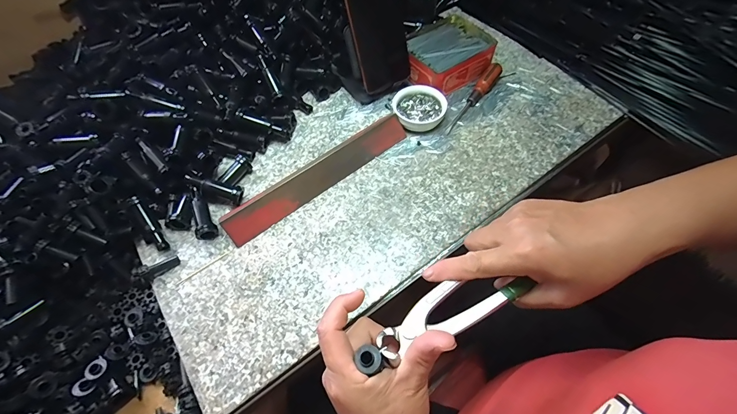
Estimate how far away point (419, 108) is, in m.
0.450
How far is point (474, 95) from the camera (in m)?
0.465
